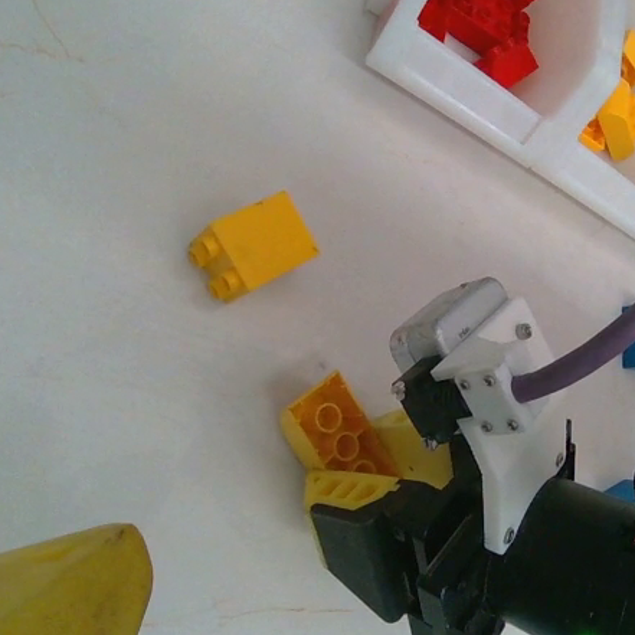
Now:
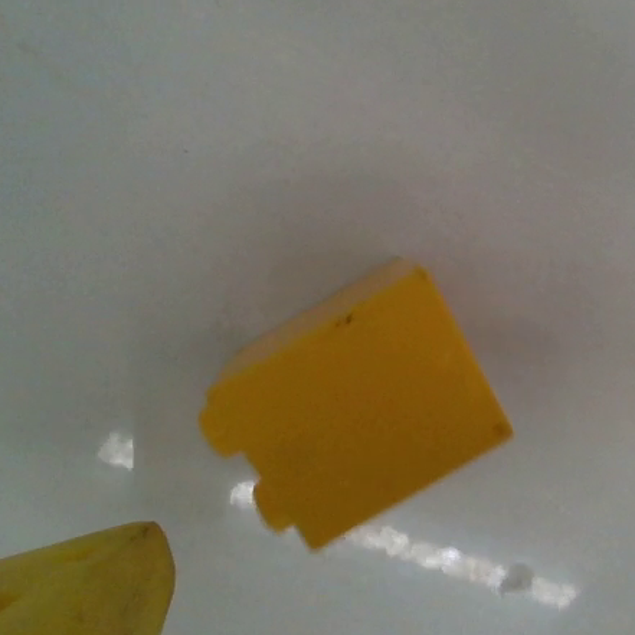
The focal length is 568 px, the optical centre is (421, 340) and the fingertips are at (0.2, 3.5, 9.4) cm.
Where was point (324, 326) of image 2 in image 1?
[252, 204]
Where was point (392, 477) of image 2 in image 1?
[277, 262]
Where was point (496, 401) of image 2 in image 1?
[312, 239]
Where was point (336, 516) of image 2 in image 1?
[257, 274]
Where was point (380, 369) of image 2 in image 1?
[272, 221]
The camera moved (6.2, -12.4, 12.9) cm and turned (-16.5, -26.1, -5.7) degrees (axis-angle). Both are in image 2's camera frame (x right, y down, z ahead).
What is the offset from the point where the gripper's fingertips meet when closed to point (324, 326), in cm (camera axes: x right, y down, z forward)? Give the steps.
In image 1: (252, 204)
Lens distortion: small
With the camera's turn undone = (252, 204) rotated by (16.5, 26.1, 5.7) degrees = (538, 12)
Parallax in y = 12 − 326 = -314 px
Pixels from centre = 12 − 340 = -328 px
Depth = (focal length × move down − pixels from centre × move ahead) ÷ parallax = (568 × (-12.4) − (-328) × 12.9) ÷ (-314) = (-7043.2 − (-4231.2)) ÷ (-314) = -2812 ÷ (-314) = 9.0 cm
Right of the camera = (x − centre x) × depth ÷ focal length = (324 − 421) × 9.0 ÷ 568 = -1.5 cm
Down from the camera = (y − centre y) × depth ÷ focal length = (326 − 340) × 9.0 ÷ 568 = -0.2 cm
Offset = (right, down, depth) − fingertips = (-1.5, -0.2, 9.0) − (0.2, 3.5, 9.4) = (-1.7, -3.7, -0.4) cm
If I closed now, would that point be between the fingertips? no
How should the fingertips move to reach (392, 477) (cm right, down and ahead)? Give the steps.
In image 1: (277, 262)
Lens distortion: small
With the camera's turn undone = (277, 262) rotated by (16.5, 26.1, 5.7) degrees = (559, 80)
Parallax in y = 80 − 477 = -397 px
Pixels from centre = 80 − 340 = -260 px
Depth = (focal length × move down − pixels from centre × move ahead) ÷ parallax = (568 × (-12.4) − (-260) × 12.9) ÷ (-397) = (-7043.2 − (-3354)) ÷ (-397) = -3689.2 ÷ (-397) = 9.3 cm
Right of the camera = (x − centre x) × depth ÷ focal length = (392 − 421) × 9.3 ÷ 568 = -0.5 cm
Down from the camera = (y − centre y) × depth ÷ focal length = (477 − 340) × 9.3 ÷ 568 = 2.2 cm
Offset = (right, down, depth) − fingertips = (-0.5, 2.2, 9.3) − (0.2, 3.5, 9.4) = (-0.7, -1.3, -0.1) cm
If I closed now, would that point be between the fingertips? maybe
